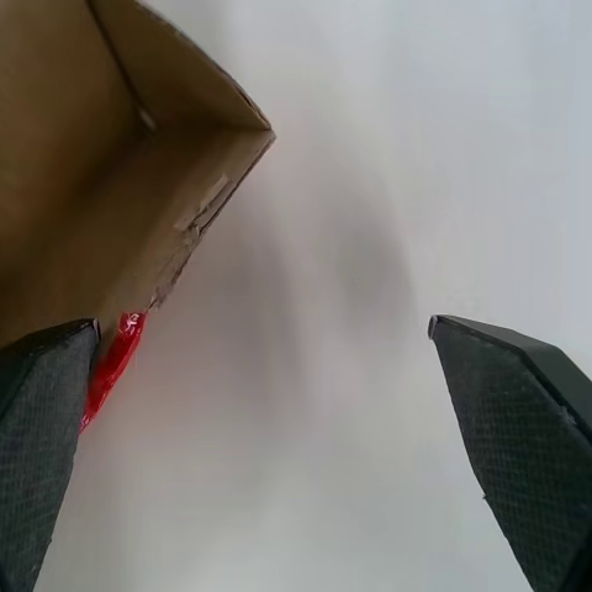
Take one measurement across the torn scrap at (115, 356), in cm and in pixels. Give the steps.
Real size ≈ 2.5 cm
Opposite edges: (81, 424), (139, 312)
Apparent size = √((139 − 81)² + (424 − 312)²) = 126 px
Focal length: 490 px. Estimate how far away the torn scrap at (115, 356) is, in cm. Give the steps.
Distance from the camera = focal length × real size ÷ apparent size = 490 × 2.5 ÷ 126 = 9.7 cm
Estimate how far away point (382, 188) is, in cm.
14.1
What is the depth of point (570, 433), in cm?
6.1
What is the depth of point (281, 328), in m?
0.136
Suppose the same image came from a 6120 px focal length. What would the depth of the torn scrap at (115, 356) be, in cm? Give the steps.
Distance from the camera = focal length × real size ÷ apparent size = 6120 × 2.5 ÷ 126 = 121.4 cm
